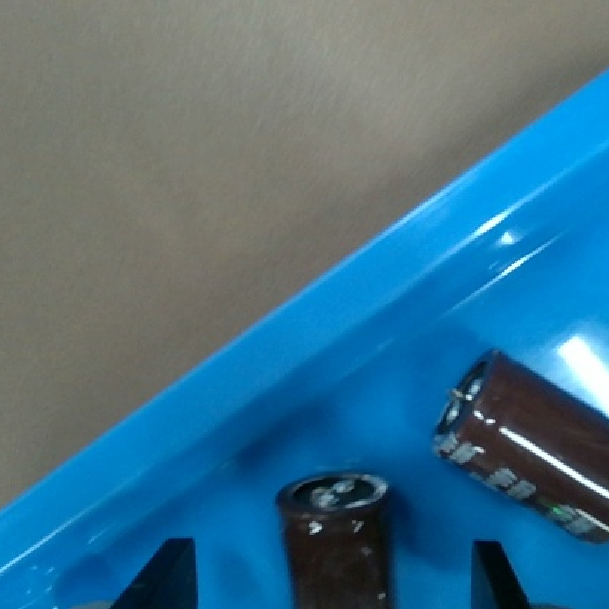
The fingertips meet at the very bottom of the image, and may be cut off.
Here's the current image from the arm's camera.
Across and up/down, how far is the blue tray at (333, 320) from where the TCP is pointing? I need it in centimeters. No need to be exact.
That's 0 centimetres to the right and 7 centimetres up.
Can you tell how far the blue tray at (333, 320) is from the camera? I need it in centimeters. No need to be exact.
12 centimetres, roughly.
